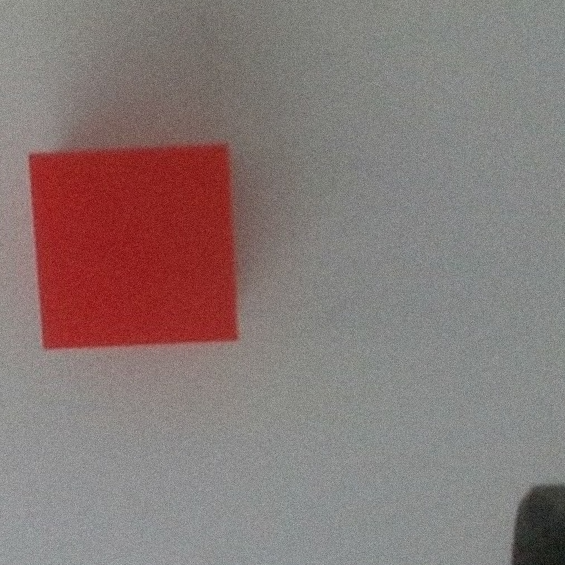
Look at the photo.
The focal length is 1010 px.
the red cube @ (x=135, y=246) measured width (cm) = 4.8
